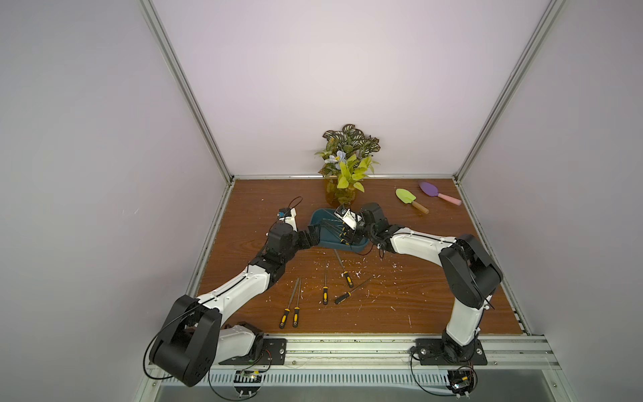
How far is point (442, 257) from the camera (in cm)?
50.4
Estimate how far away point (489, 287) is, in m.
0.501
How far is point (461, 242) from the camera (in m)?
0.545
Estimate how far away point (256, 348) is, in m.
0.662
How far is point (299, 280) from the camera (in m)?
0.897
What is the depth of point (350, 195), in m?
1.104
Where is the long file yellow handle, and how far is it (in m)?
(284, 322), 0.800 m
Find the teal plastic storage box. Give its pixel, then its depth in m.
(330, 227), 1.042 m
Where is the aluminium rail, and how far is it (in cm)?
(349, 353), 76.4 cm
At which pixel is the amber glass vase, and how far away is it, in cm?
(342, 197), 111.4 cm
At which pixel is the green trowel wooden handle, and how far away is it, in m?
(405, 195), 1.166 m
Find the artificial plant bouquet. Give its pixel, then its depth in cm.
(348, 152), 105.8 cm
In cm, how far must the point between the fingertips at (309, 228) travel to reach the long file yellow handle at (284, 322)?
31.7
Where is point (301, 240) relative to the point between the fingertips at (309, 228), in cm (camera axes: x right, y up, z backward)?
-1.7, -2.5, 9.8
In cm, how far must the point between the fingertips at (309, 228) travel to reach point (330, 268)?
18.7
